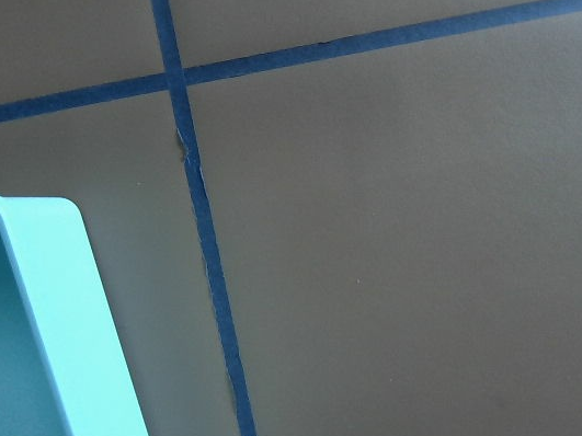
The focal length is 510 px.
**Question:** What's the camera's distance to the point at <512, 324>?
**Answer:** approx. 32.2 centimeters

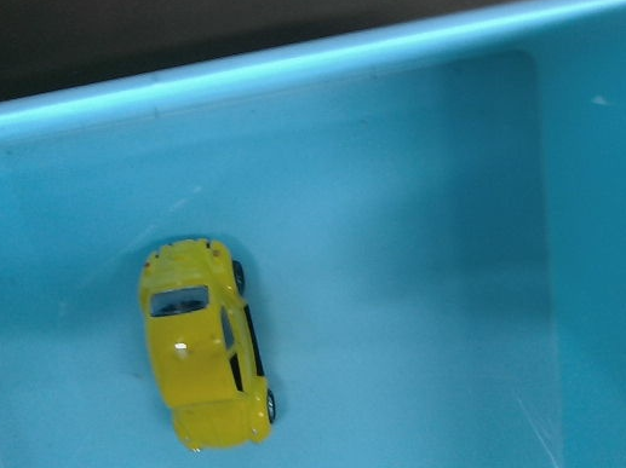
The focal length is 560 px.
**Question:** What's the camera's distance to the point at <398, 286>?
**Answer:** approx. 27.5 centimeters

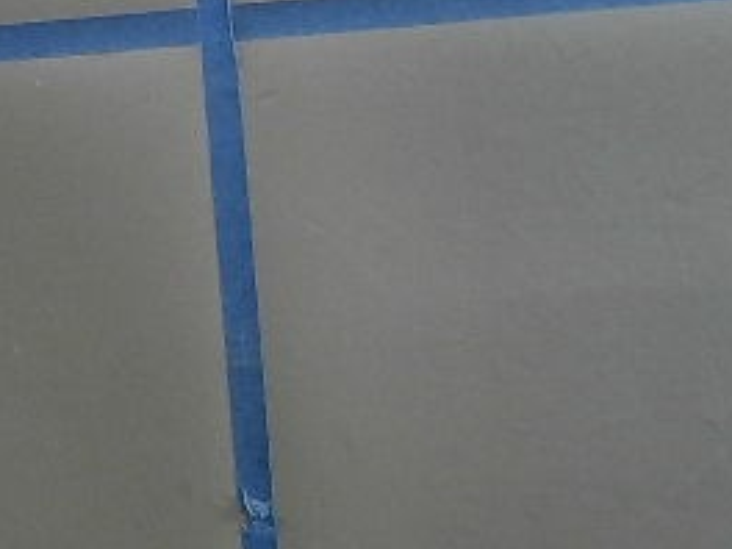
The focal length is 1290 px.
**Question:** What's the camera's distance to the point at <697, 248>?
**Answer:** approx. 36.4 centimeters

